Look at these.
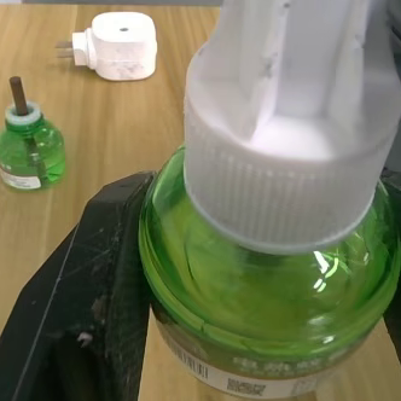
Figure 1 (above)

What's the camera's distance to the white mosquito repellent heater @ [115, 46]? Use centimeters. 37.9 cm or so.
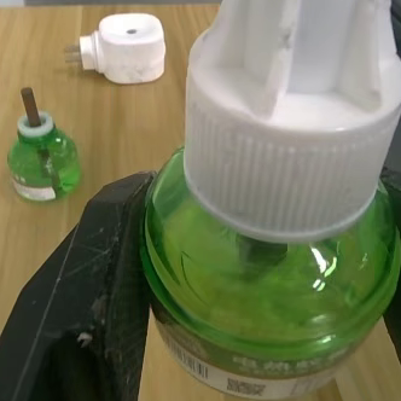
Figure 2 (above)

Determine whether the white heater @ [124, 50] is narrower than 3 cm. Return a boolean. False
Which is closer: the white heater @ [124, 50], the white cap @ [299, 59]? The nearer one is the white cap.
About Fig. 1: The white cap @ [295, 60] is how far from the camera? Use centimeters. Around 5.3 cm.
